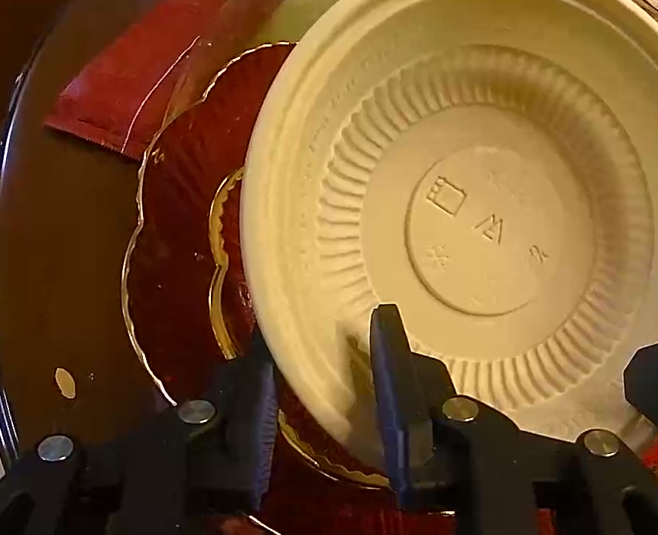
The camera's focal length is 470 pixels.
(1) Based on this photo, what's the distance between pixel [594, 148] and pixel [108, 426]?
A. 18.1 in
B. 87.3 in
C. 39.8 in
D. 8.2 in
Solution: D.
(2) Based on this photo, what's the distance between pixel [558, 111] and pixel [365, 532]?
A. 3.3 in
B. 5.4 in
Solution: B.
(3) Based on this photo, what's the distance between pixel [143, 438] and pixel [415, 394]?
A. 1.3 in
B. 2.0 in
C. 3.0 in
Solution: B.
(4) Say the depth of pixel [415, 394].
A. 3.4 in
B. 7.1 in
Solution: A.
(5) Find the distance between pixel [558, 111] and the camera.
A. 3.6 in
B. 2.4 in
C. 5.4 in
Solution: C.
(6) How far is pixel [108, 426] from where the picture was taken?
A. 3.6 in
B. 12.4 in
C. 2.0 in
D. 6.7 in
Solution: D.
